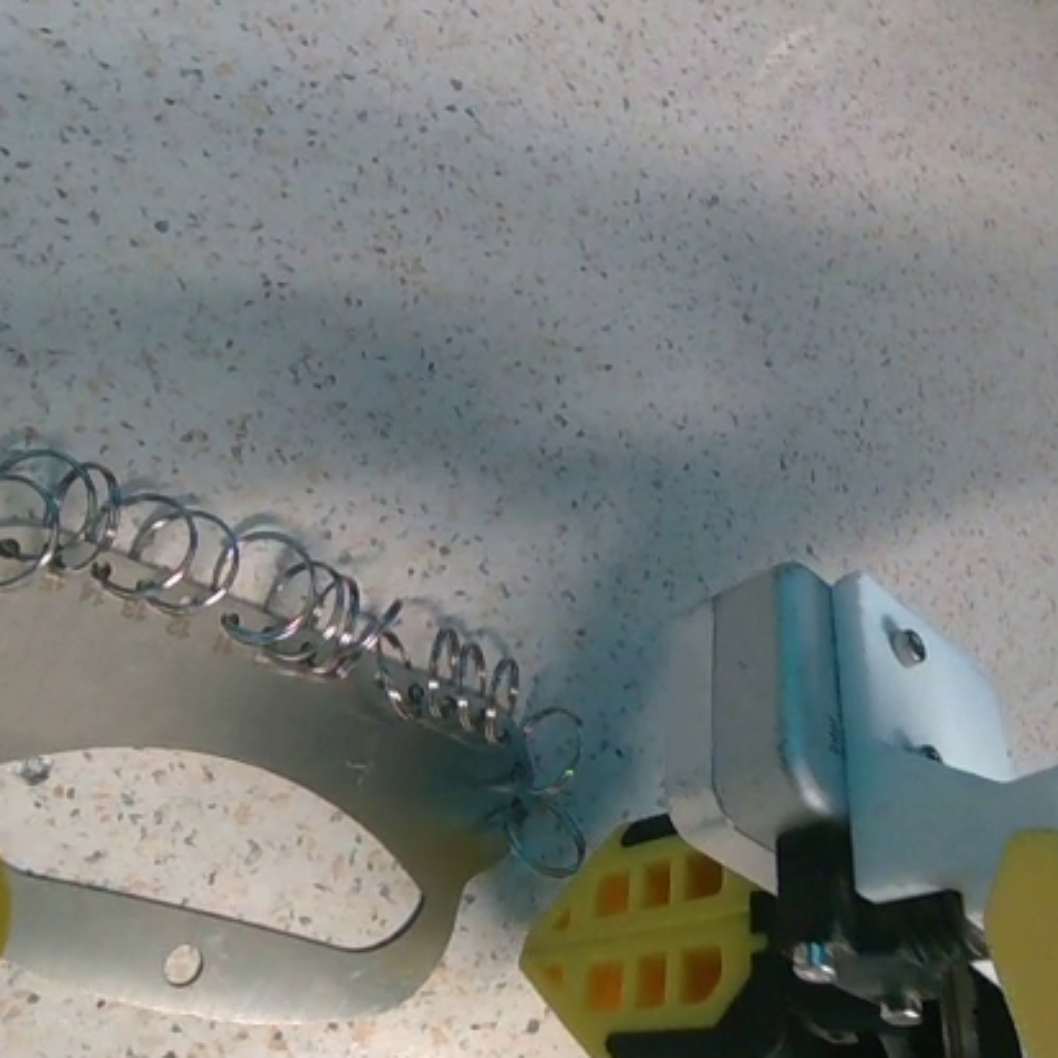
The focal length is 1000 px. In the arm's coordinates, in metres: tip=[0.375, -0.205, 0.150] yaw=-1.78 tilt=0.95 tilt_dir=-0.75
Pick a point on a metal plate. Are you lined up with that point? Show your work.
Metal plate: at (50, 666)
Spot straight below the gripper: (102, 839)
Offset right in the picture ≈ -0.014 m
Offset up in the picture ≈ 0.034 m
Picture right, in the arm's axes = (cos(yaw), sin(yaw)) = (cos(-1.78), sin(-1.78)) = (-0.208, -0.978)
Picture up, in the arm's axes = (-sin(yaw), cos(yaw)) = (0.978, -0.208)
Move = offset right × picture right + offset up × picture up = -0.014 × (-0.208, -0.978) + 0.034 × (0.978, -0.208) = (0.036, 0.007) m
New position = tip + move = (0.375, -0.205) + (0.036, 0.007) = (0.411, -0.198) m
Distance to move = √(0.036² + 0.007²) = 0.037 m
Lined up (within 0.02 m)? 0.037 ≥ 0.02, so no
